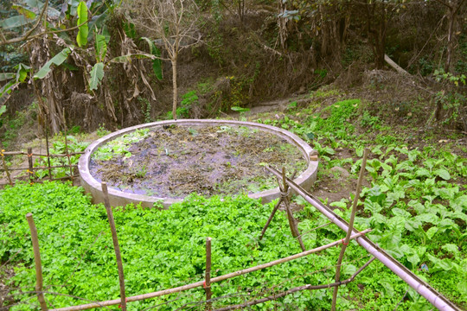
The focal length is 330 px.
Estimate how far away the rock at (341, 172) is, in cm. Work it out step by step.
Edges: (332, 167), (349, 176)
Real size ~ 37.0 cm
Size in pixels = sqrt((349 - 332)**2 + (176 - 167)**2) = 19 px
Distance = focal length * real size / size in pixels = 330 * 37.0 / 19 = 642.6 cm
